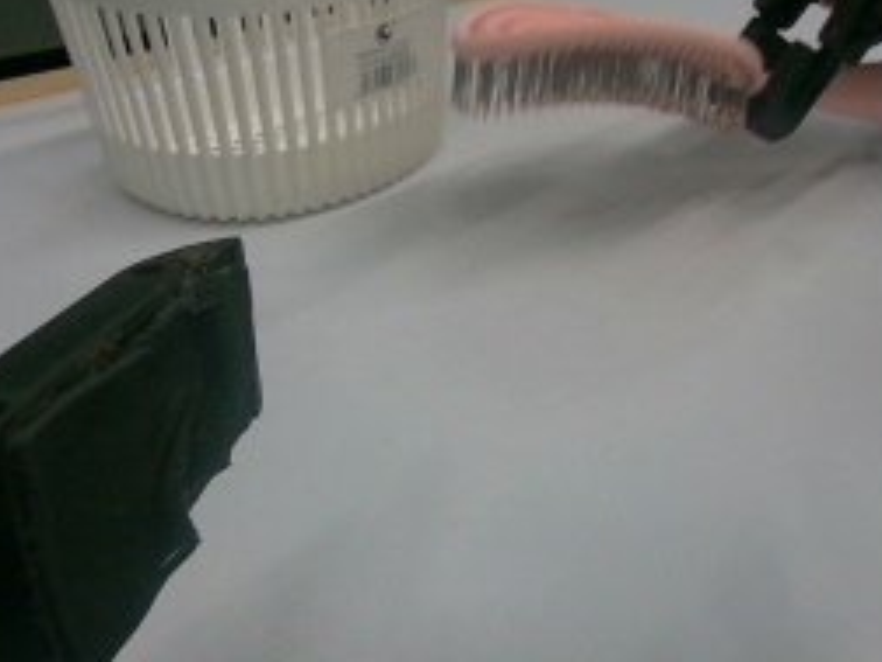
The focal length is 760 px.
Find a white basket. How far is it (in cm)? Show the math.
Position in the image: (250, 8)
Edge pixels: (57, 21), (446, 21)
Span in the image = 446 - 57 = 389 px
Physical span ≈ 14.1 cm
Depth = focal length · physical span / span in the image = 760 · 14.1 / 389 = 27.5 cm
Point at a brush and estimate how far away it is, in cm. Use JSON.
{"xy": [544, 54], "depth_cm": 26.1}
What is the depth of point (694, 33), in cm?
27.5
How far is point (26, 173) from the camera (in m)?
0.33
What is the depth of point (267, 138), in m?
0.28
